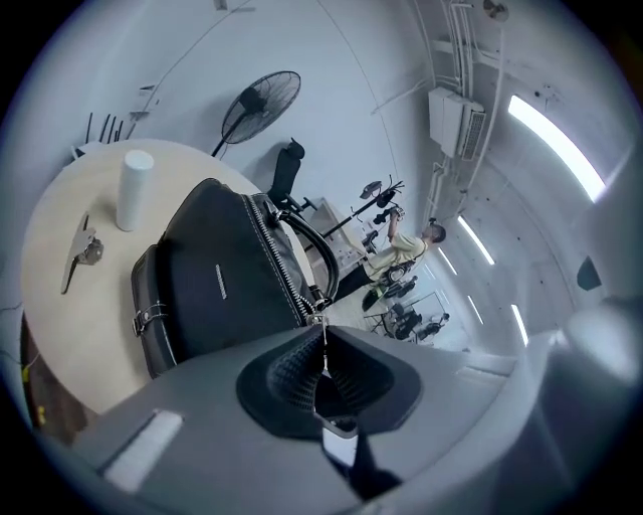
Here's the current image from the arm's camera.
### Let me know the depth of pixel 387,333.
roughly 128.1 inches

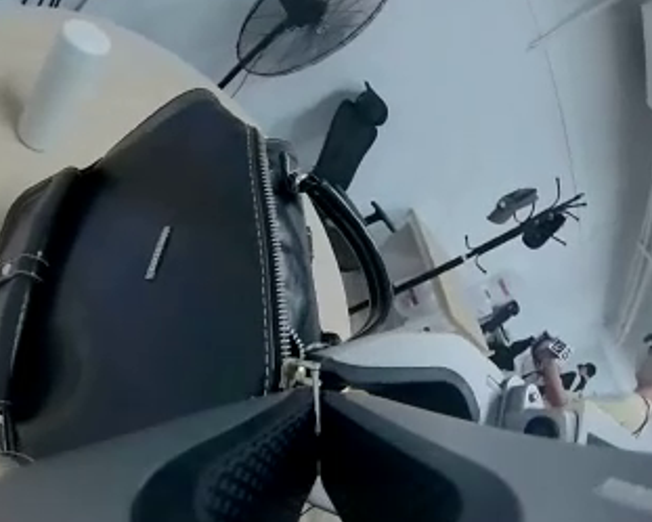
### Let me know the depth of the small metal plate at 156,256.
roughly 6.2 inches

